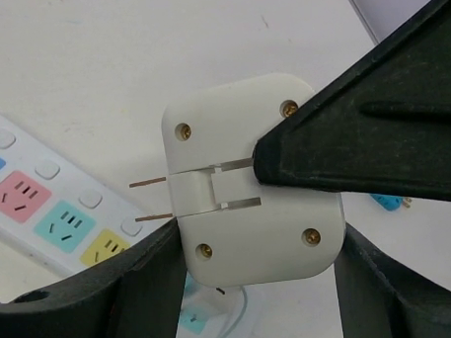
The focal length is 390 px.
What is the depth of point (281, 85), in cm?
11.9
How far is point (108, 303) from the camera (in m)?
0.076
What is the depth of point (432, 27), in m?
0.105
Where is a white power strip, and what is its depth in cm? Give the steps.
Position in the image: (27, 195)
Endpoints: (12, 246), (69, 162)
Apparent size = √((69 - 12)² + (246 - 162)²) = 102 px
Physical size ≈ 7.9 cm
Depth = focal length × physical size / apparent size = 390 × 7.9 / 102 = 30.2 cm
